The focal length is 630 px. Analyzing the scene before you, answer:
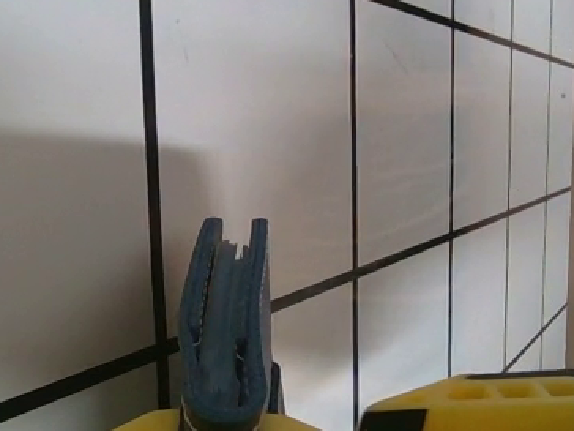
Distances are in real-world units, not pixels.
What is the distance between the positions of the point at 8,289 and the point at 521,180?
368mm

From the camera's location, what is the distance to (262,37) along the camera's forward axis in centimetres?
17.7

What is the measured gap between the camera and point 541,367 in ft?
1.630

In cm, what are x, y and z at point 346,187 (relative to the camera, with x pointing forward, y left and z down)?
(22.2, -2.0, -1.0)

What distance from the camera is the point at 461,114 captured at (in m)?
0.319

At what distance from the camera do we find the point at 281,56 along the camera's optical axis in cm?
18.5

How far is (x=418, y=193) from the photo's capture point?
278mm

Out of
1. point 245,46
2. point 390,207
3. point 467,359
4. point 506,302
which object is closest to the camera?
point 245,46

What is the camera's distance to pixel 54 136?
0.394 feet

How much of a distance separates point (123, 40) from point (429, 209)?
18.7 cm

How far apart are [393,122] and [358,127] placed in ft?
0.097

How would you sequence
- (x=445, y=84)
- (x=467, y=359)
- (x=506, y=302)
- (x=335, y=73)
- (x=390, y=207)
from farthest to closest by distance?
(x=506, y=302), (x=467, y=359), (x=445, y=84), (x=390, y=207), (x=335, y=73)

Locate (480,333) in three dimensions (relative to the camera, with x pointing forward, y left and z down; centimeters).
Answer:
(36.2, -10.7, 6.6)

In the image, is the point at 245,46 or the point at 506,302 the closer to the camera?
the point at 245,46

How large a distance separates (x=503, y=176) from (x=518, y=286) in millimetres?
84

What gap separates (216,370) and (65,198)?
2.35 inches

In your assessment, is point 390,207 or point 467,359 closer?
point 390,207

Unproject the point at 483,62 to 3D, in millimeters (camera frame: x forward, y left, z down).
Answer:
(342, -102, -81)

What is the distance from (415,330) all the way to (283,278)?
0.111 metres

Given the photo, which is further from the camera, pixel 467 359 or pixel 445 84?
pixel 467 359

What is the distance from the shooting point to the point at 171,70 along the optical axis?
147 mm

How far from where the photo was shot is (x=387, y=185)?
25.1cm

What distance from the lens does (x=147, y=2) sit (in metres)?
0.139
